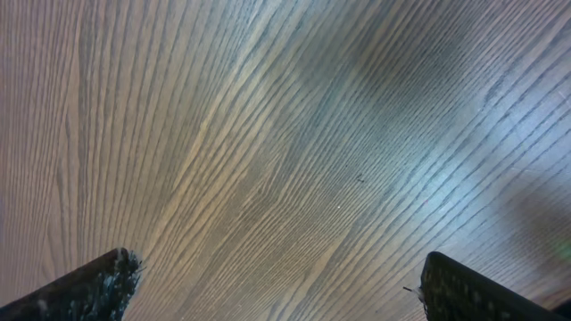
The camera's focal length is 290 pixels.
Query: If you measured from the camera, how much farther would the surface at (385, 302) be than the surface at (277, 28)?
Result: 104mm farther.
Query: How far away does the surface at (550, 234) sit from the point where this was shot?
Result: About 241mm.
Query: The surface at (368, 45) — depth?
Result: Around 202mm.
Query: Work out how far the surface at (318, 25) is from the surface at (385, 302).
Result: Roughly 286mm in a straight line.
Query: What's the camera depth reading for the surface at (318, 25)?
Result: Depth: 202mm.
Query: How much distance lies between the surface at (277, 28) and the surface at (550, 234), point to point?
Result: 280mm
